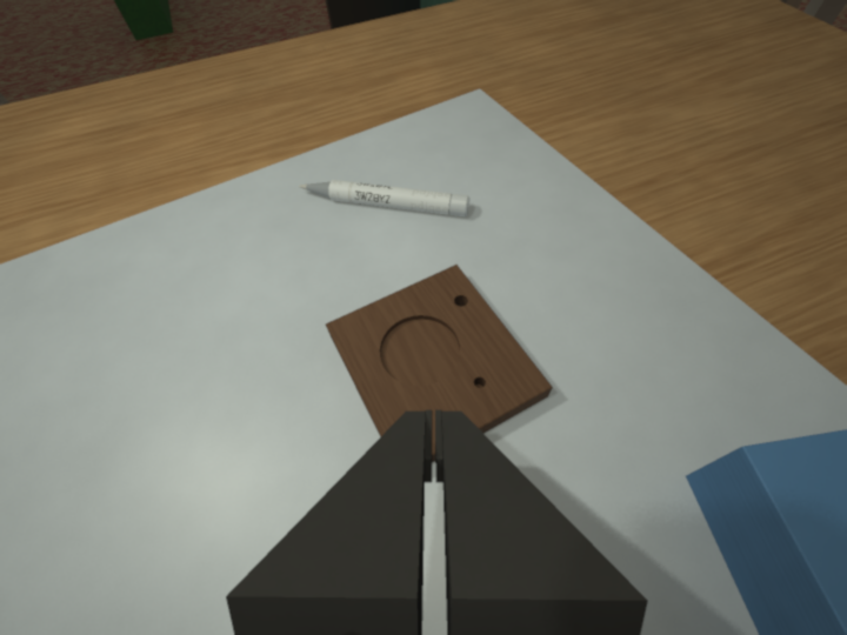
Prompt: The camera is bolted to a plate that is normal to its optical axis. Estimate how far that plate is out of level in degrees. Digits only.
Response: 33

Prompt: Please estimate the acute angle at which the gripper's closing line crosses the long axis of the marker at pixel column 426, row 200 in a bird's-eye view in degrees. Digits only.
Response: 12

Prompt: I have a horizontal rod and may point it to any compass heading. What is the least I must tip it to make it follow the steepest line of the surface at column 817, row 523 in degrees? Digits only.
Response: 0

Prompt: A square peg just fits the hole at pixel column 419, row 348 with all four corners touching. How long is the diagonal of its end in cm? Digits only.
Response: 4

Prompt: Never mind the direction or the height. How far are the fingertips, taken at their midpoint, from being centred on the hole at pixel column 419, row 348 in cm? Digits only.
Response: 5

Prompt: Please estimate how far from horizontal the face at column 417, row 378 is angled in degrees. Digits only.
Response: 0

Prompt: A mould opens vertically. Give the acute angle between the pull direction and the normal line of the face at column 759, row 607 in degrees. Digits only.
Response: 90

